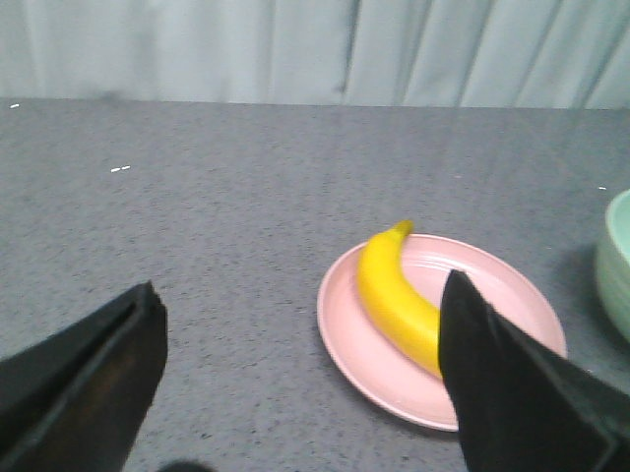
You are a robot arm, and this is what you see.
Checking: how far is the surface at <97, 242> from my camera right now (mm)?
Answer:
~470 mm
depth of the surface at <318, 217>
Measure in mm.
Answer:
~526 mm
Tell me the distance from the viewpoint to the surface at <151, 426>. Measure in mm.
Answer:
~331 mm
